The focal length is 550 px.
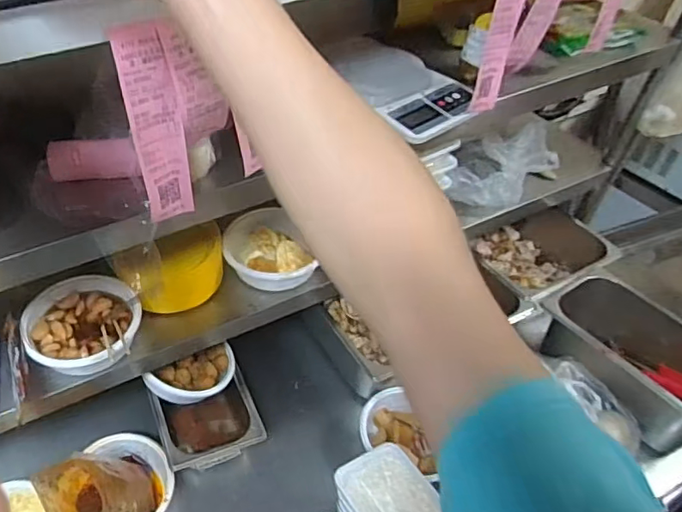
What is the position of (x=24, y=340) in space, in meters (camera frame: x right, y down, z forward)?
(-0.437, 0.116, 0.688)

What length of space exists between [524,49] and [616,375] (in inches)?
21.89

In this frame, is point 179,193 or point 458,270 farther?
point 179,193

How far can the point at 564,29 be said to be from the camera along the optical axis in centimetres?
101.9

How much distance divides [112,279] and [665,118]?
3.251 ft

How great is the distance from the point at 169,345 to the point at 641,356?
88.8cm

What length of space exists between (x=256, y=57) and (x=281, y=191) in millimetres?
77

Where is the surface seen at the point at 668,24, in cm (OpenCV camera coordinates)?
(53.4, -38.3, 106.3)

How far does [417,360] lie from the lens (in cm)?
31.2

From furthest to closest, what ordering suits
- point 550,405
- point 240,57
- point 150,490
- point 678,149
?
point 678,149 → point 150,490 → point 240,57 → point 550,405

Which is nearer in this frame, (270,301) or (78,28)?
(78,28)

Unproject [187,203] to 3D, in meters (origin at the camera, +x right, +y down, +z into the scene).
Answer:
(-0.176, -0.060, 0.608)

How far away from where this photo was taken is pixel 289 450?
0.976 metres

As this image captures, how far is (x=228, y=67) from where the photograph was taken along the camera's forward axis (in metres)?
0.315

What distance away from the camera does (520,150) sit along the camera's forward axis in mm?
1074

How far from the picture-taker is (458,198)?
107.7 cm

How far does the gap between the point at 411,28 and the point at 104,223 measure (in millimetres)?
611

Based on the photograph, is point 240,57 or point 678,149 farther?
point 678,149

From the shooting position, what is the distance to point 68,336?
0.729m

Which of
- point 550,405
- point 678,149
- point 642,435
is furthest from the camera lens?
point 678,149

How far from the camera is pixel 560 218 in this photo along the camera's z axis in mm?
1255

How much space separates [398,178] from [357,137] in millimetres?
32

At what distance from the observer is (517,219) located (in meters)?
1.310
